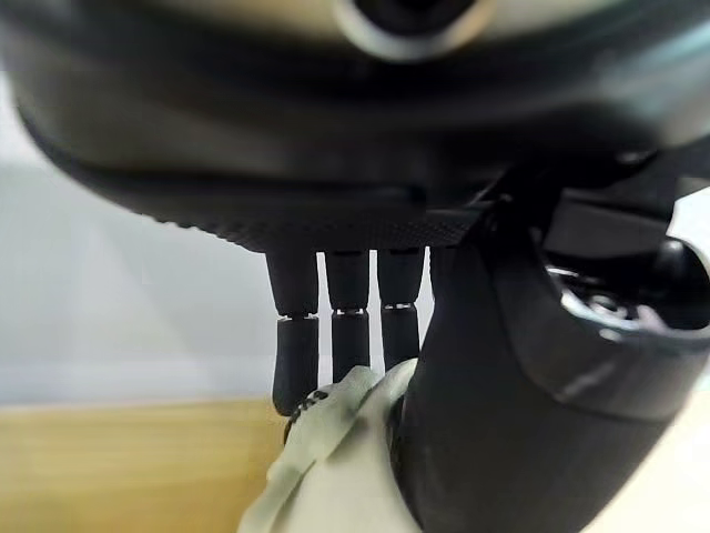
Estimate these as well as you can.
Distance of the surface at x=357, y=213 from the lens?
0.066m
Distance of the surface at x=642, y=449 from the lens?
0.053m
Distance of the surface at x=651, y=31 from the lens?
0.040m
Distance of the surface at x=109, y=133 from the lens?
0.047m
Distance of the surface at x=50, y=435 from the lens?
0.154m
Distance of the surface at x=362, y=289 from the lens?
0.141m
